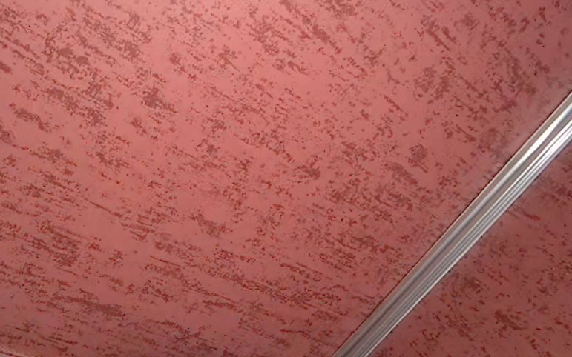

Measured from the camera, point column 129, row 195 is 66.8 cm away.
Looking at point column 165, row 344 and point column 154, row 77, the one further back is point column 165, row 344.
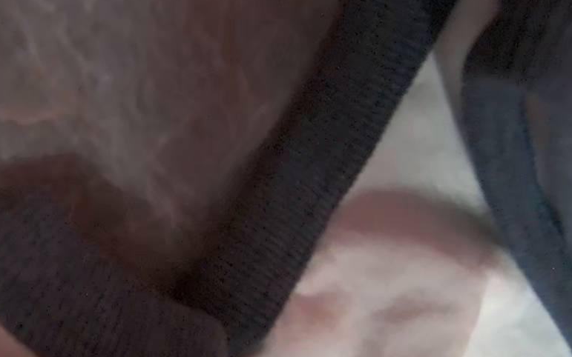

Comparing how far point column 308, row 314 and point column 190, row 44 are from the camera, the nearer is point column 190, row 44.
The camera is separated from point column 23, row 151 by 7.2 cm.
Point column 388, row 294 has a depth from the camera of 11.2 cm.
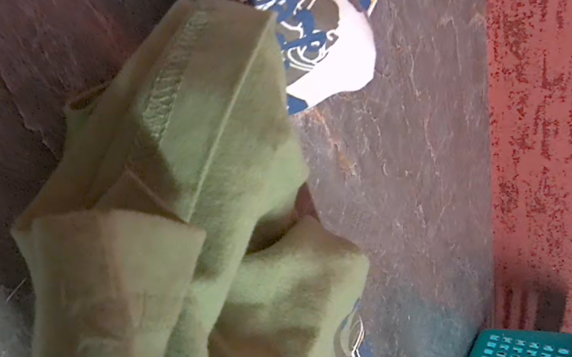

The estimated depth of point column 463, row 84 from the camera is 51.6 cm.
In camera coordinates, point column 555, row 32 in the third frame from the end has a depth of 90.7 cm.
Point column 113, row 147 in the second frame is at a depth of 8.0 cm.
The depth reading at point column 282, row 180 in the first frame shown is 78.5 cm.
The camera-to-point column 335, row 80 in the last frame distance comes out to 21.7 cm.
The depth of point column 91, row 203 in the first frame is 64.5 cm.
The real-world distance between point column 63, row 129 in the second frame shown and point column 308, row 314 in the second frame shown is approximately 5.9 cm.
